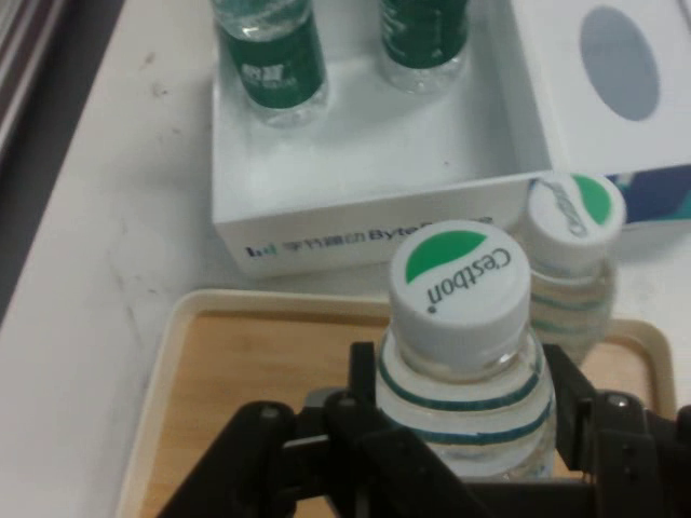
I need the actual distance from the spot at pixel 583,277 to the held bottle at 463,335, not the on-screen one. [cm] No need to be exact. 11 cm.
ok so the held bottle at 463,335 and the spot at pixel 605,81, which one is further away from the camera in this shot The spot at pixel 605,81.
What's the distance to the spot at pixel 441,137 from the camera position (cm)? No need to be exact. 46 cm.
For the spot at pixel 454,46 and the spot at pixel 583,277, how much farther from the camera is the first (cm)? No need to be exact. 21 cm.
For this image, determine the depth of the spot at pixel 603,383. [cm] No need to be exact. 38 cm.
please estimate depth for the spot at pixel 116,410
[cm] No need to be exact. 41 cm.
